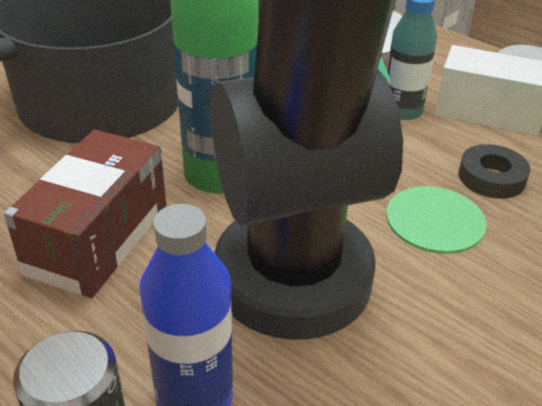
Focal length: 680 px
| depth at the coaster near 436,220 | 25.7 inches. |
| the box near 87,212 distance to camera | 21.5 inches. |
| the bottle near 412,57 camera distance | 29.3 inches. |
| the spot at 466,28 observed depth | 79.3 inches. |
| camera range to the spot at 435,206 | 26.3 inches. |
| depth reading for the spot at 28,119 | 29.6 inches. |
